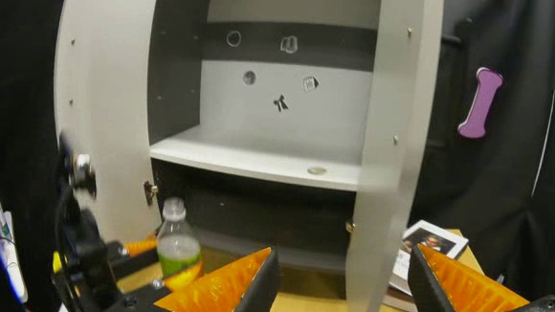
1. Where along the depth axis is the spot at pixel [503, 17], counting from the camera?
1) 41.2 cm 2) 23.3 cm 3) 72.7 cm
3
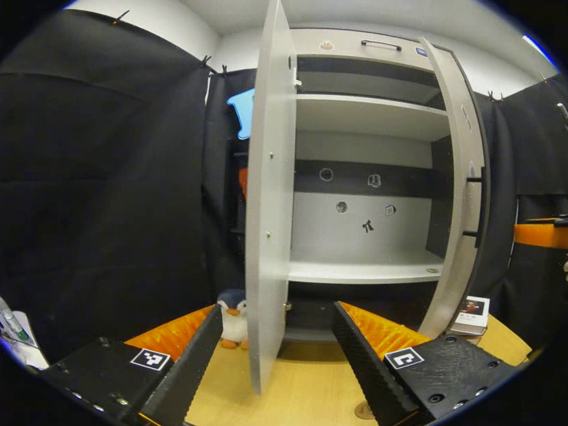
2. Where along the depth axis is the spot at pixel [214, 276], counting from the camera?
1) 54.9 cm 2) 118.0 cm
2
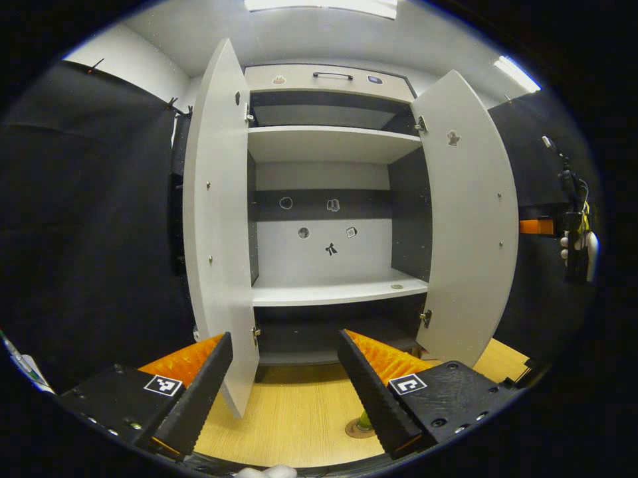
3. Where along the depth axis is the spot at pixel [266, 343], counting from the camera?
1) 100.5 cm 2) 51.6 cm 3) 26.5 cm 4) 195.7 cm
2
